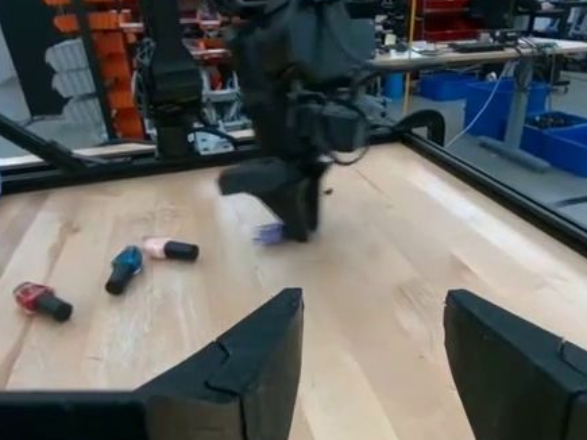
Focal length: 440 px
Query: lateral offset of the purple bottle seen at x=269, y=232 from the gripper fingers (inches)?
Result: 2.9 inches to the left.
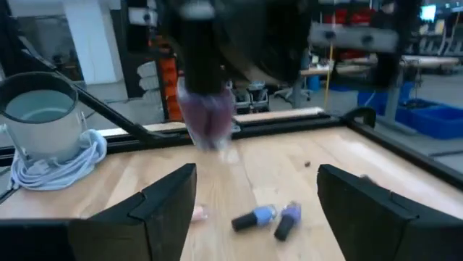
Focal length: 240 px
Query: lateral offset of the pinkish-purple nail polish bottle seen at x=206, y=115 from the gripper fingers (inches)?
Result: 0.9 inches to the left.
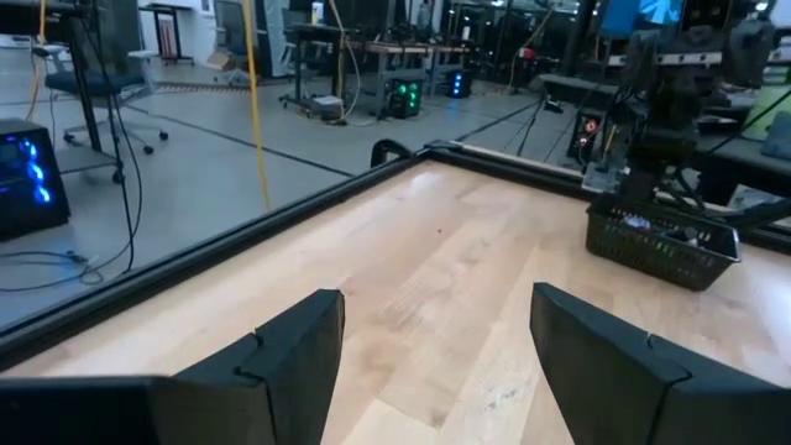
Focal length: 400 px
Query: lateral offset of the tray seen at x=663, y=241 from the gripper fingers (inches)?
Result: 11.0 inches to the right.
